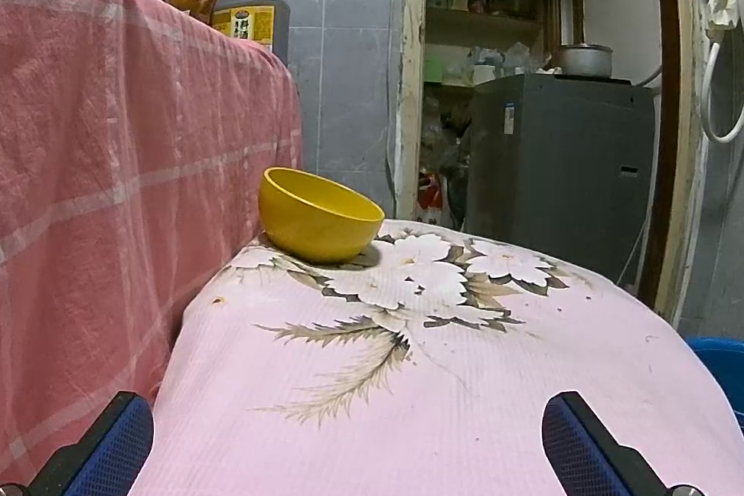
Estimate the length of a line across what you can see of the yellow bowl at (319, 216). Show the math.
Actual size ≈ 12.5 cm
Edge pixels: (257, 196), (370, 241)
Apparent size = √((370 - 257)² + (241 - 196)²) = 122 px
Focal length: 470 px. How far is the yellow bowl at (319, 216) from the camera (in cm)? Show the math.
Distance from the camera = focal length · actual size / apparent size = 470 · 12.5 / 122 = 48.2 cm
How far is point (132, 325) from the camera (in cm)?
27.3
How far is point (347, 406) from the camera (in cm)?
26.2
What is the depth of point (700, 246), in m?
0.932
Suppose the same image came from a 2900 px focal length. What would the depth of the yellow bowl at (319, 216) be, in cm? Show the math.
Distance from the camera = focal length · actual size / apparent size = 2900 · 12.5 / 122 = 297.1 cm
